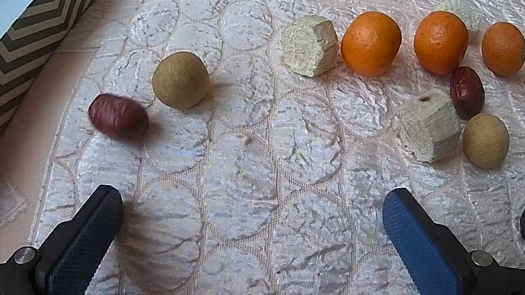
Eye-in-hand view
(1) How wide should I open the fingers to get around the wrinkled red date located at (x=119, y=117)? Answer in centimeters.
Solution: 1.8 cm
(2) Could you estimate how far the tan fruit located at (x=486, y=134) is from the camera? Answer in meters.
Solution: 0.108 m
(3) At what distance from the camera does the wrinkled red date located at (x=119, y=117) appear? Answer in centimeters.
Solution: 11.9 cm
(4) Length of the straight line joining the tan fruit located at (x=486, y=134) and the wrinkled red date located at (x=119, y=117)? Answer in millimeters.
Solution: 156 mm
